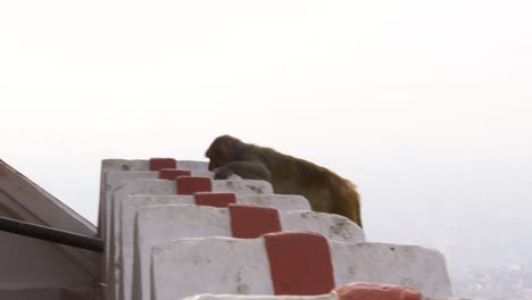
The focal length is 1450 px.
What's the length of the vector from the brown monkey at (284, 175) to the point at (2, 200)? Roughly is fine. Tell me briefly.
3 ft
what depth is the brown monkey at (284, 175) at
Roughly is fine. Tell me briefly.
Somewhere near 16 ft.
dist the point at (310, 173) to the point at (204, 215)? Roughly is fine. Tell me briefly.
Just about 7 ft.
Report the depth value at the point at (2, 200). Roughly is fine. Answer in a sentence.
Its depth is about 16 ft.
